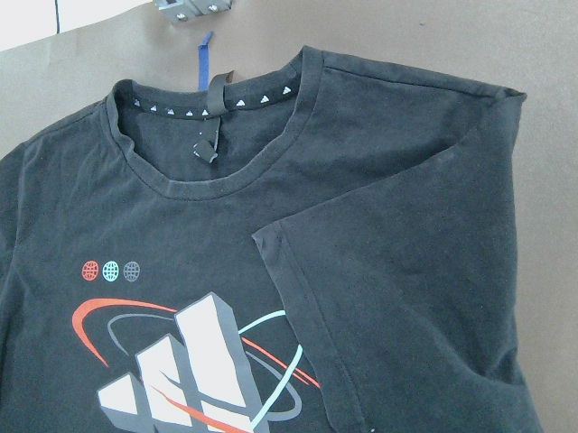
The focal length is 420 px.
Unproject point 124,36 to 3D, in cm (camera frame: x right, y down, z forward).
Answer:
(-16.4, -17.6, 41.1)

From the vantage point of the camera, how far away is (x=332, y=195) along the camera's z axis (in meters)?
0.306

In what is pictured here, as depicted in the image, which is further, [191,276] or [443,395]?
[191,276]

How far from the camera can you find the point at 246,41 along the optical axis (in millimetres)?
359

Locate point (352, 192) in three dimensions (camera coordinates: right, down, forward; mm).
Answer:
(45, -16, 299)

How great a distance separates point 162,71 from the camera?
38.7 cm

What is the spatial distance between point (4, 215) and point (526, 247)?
472mm

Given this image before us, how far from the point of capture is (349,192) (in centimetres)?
30.0

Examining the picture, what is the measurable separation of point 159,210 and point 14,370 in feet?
0.674

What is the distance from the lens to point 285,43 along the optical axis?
346 mm

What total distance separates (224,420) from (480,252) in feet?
0.707

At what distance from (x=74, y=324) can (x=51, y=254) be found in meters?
0.072

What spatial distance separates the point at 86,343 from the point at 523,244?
349 mm

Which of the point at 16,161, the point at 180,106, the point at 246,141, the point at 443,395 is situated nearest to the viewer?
the point at 443,395

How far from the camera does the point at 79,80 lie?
0.425m

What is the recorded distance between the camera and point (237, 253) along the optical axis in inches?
12.82

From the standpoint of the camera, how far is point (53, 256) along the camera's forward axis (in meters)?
0.390

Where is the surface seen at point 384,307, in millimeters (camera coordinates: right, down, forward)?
(60, 58, 265)

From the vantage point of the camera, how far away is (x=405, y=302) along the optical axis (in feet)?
0.856

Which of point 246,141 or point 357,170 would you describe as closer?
point 357,170

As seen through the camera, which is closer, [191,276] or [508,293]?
[508,293]

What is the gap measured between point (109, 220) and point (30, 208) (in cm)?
9.9

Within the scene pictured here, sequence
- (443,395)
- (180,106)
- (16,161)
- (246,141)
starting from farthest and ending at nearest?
(16,161) → (180,106) → (246,141) → (443,395)
